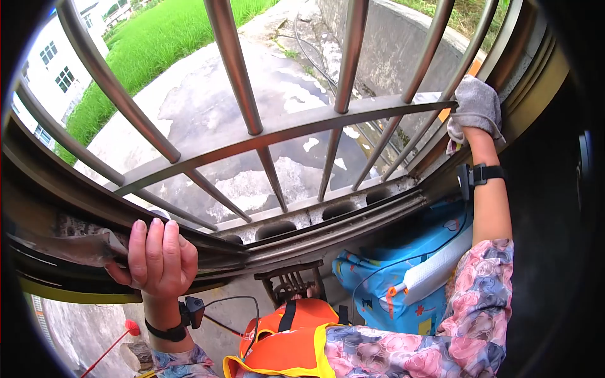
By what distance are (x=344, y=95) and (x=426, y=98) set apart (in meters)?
0.174

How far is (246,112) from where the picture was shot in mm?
196

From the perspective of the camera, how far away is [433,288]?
0.509 metres

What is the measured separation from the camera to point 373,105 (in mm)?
244

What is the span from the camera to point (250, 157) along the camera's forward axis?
2080mm

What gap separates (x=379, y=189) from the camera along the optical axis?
0.637 meters

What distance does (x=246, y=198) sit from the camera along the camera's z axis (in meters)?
1.888

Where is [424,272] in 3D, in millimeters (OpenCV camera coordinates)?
(415, 300, 477)

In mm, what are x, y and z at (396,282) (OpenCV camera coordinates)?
(365, 375, 573)

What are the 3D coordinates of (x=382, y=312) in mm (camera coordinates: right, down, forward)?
(352, 550, 608)

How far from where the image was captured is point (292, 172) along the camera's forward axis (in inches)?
79.26

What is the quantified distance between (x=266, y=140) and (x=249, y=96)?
67 mm

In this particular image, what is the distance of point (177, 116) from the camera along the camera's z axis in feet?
7.968

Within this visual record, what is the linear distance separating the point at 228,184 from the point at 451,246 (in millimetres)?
1960

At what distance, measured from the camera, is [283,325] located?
388 millimetres
